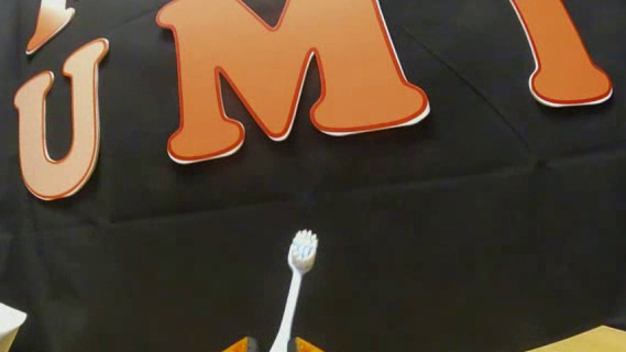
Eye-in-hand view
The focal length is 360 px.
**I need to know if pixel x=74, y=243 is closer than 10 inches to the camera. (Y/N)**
N

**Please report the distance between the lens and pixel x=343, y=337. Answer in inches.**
Around 17.8 inches.

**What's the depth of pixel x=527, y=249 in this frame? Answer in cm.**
Roughly 41.7 centimetres.

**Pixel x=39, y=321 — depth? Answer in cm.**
The depth is 56.3 centimetres.

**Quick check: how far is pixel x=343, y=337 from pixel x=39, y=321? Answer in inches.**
Approximately 26.1 inches.

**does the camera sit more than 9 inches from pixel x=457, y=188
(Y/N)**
Y

